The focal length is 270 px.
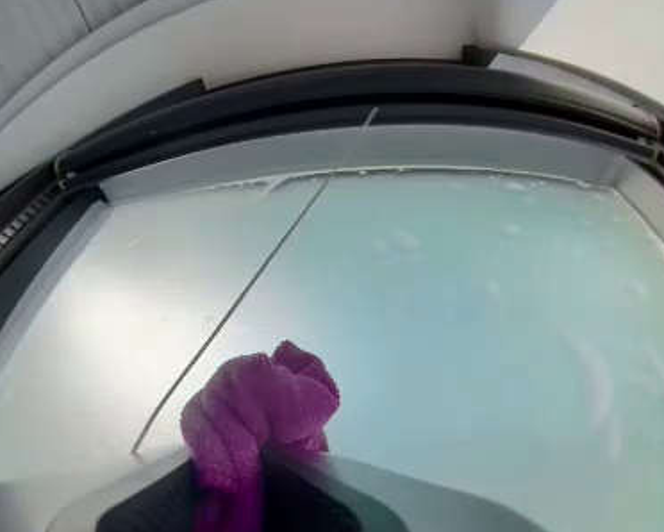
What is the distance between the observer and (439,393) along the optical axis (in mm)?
145

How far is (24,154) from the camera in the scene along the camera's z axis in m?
0.95

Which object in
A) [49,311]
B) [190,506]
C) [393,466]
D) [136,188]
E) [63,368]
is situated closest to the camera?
[190,506]

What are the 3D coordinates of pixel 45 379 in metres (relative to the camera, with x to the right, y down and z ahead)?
(-0.241, 0.092, 0.134)

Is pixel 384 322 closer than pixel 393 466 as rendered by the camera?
No

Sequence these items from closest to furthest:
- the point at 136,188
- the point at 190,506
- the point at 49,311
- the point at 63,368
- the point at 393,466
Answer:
the point at 190,506, the point at 393,466, the point at 63,368, the point at 49,311, the point at 136,188

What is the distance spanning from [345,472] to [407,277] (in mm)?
155

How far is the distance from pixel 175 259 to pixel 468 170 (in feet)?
1.14

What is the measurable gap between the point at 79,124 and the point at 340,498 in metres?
1.70

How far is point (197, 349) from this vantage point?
6.52 inches

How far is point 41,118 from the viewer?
2.791 ft

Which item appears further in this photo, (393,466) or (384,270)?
(384,270)

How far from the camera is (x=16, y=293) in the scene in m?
0.18

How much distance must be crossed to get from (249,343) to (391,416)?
0.325 ft

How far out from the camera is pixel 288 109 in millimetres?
275

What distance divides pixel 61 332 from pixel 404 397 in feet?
0.99

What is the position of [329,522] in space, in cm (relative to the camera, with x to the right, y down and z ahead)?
(0.5, 6.9, 5.7)

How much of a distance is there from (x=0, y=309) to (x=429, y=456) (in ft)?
1.39

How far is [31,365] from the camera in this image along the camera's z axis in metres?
0.14

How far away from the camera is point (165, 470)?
57 millimetres

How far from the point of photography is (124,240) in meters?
0.28

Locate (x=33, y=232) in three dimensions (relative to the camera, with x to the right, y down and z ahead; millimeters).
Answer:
(-369, -63, 214)

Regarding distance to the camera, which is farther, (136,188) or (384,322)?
(136,188)
